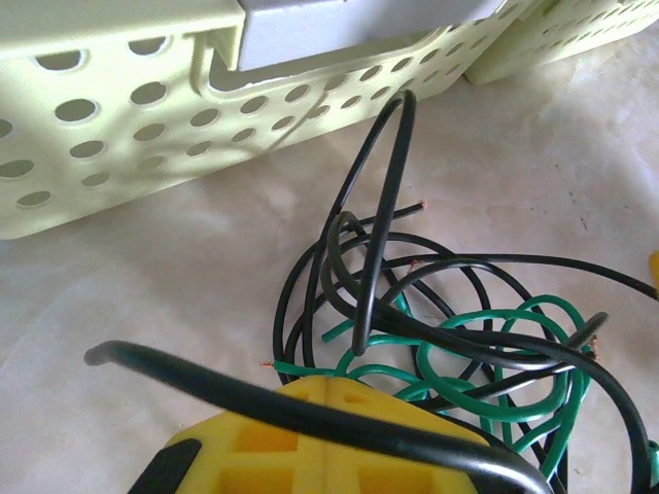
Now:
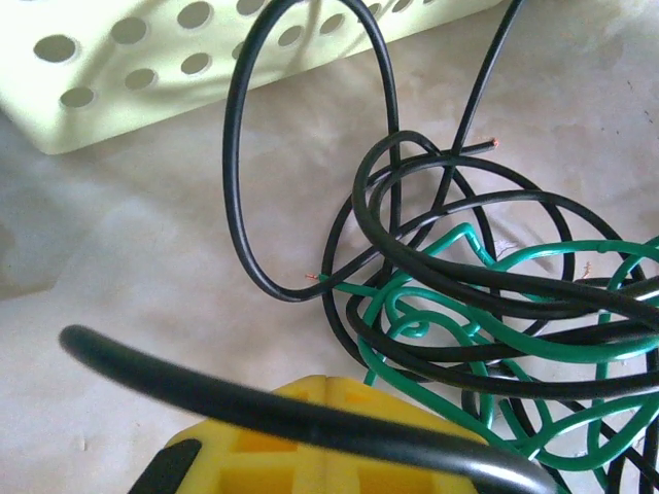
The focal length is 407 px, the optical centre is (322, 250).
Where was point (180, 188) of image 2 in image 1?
[133, 269]
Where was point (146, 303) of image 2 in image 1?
[92, 383]
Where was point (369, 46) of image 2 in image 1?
[321, 132]
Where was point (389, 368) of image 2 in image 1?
hidden
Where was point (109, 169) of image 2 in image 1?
[64, 249]
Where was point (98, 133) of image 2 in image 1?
[54, 219]
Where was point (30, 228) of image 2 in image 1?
out of view
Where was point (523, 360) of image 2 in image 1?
hidden
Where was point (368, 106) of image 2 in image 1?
[317, 188]
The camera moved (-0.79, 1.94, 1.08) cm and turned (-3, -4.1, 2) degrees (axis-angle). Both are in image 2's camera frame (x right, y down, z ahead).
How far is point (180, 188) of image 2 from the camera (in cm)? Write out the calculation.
Same point in image 1: (133, 269)
Lens distortion: small
Without the rotation = (133, 269) rotated by (3, 4.1, -2) degrees = (168, 253)
Disparity in y = 253 − 188 = 65 px
Pixels from centre = 253 − 250 = 3 px
Depth = (focal length × move down − pixels from centre × move ahead) ÷ disparity = (407 × 1.94 − 3 × 1.08) ÷ 65 = (789.58 − 3.24) ÷ 65 = 786.34 ÷ 65 = 12.1 cm
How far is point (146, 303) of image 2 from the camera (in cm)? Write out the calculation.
Same point in image 1: (92, 383)
Lens distortion: small
Without the rotation = (92, 383) rotated by (3, 4.1, -2) degrees = (136, 363)
Disparity in y = 363 − 303 = 60 px
Pixels from centre = 363 − 250 = 113 px
Depth = (focal length × move down − pixels from centre × move ahead) ÷ disparity = (407 × 1.94 − 113 × 1.08) ÷ 60 = (789.58 − 122.04) ÷ 60 = 667.54 ÷ 60 = 11.1 cm
